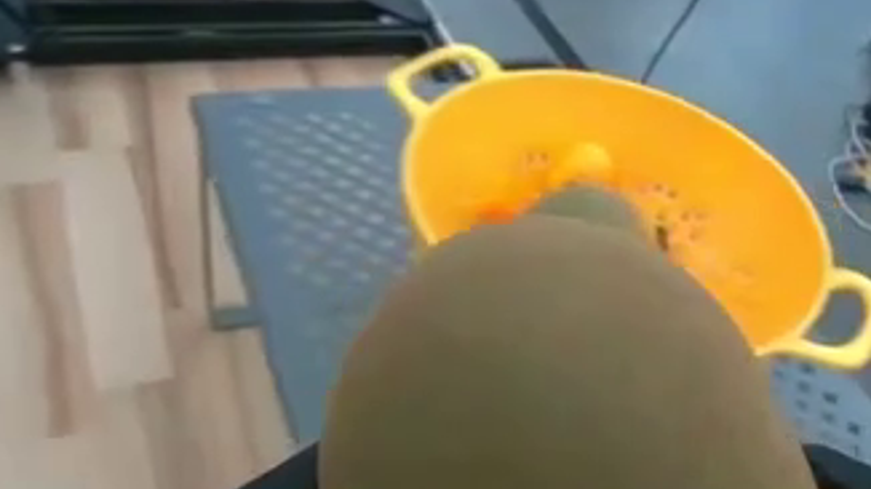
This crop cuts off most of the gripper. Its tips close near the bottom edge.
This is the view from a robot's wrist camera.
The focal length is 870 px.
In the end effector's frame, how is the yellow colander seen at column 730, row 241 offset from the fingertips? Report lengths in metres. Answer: It's 0.079 m right, 0.035 m down and 0.241 m forward in the gripper's frame.
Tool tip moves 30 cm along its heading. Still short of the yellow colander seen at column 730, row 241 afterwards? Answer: no
